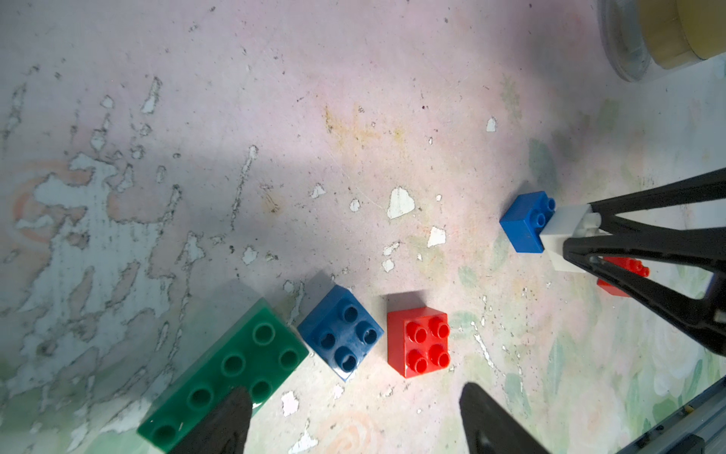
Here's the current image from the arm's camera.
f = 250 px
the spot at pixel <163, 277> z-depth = 113 mm
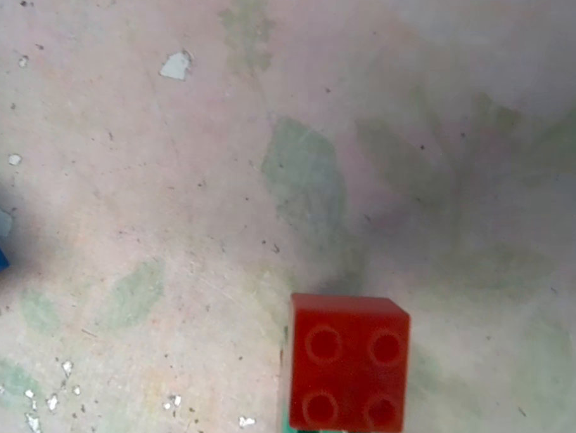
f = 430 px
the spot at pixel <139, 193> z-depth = 169 mm
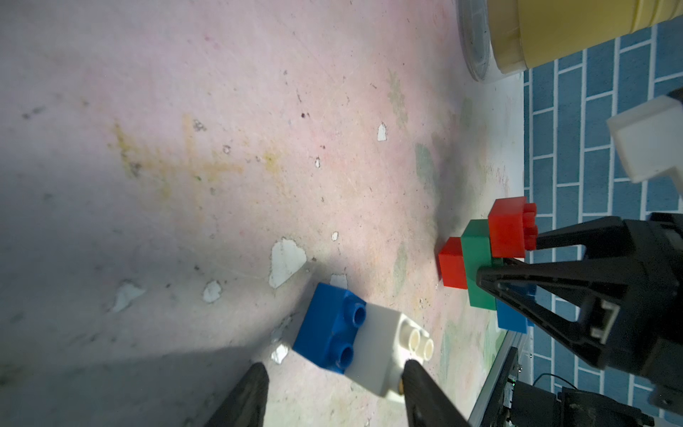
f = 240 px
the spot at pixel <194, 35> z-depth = 74 mm
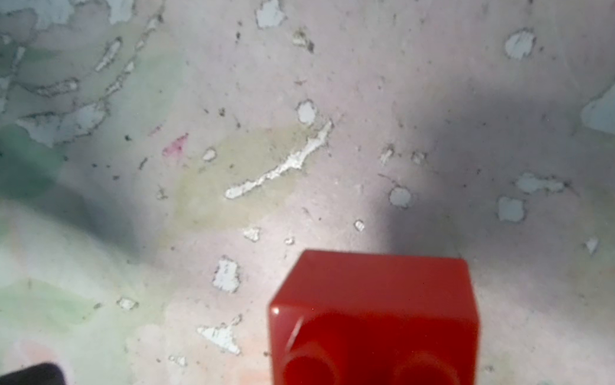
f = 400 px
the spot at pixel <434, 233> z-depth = 113 mm
